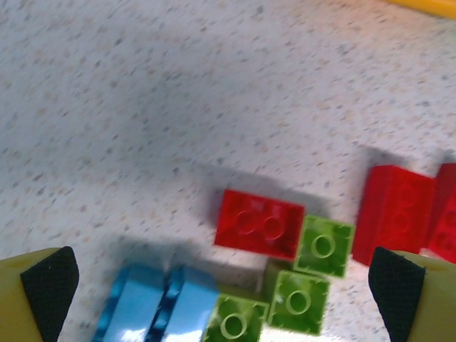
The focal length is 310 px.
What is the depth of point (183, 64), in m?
0.194
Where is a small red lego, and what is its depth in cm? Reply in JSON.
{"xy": [449, 232], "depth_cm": 19.4}
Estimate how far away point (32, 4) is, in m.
0.182
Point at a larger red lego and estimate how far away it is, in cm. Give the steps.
Position in the image: (259, 224)
Endpoints: (219, 216), (299, 233)
Span in pixels = √((299 − 219)² + (233 − 216)²) = 82 px
Actual span ≈ 4.7 cm
Distance from the camera = focal length × actual span ÷ span in pixels = 310 × 4.7 ÷ 82 = 17.8 cm
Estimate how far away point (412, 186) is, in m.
0.188
